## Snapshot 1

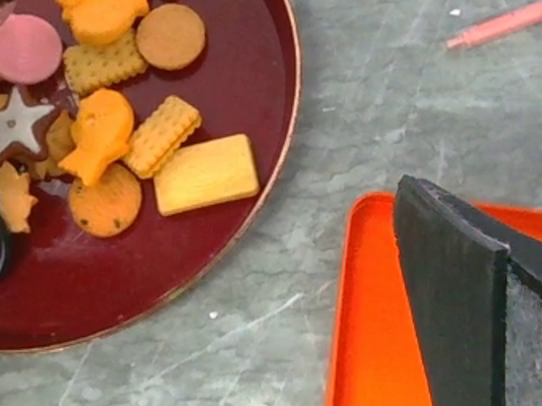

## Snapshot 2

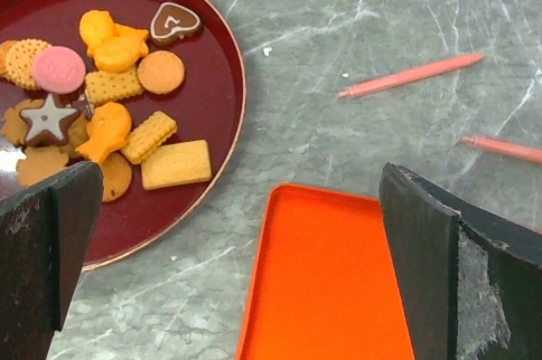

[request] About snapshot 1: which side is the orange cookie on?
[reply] Left
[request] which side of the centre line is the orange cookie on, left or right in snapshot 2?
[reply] Left
